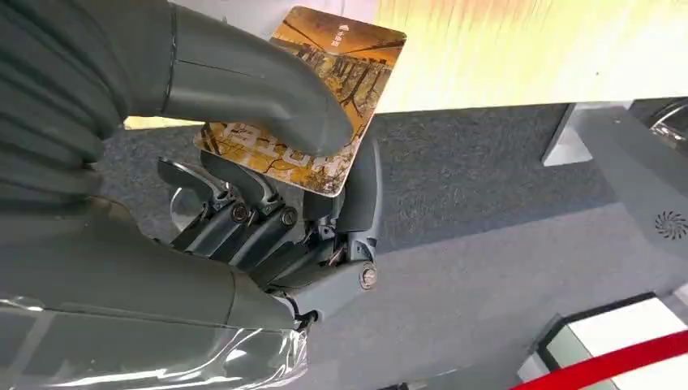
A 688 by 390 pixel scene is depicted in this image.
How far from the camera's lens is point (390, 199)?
1.402 metres
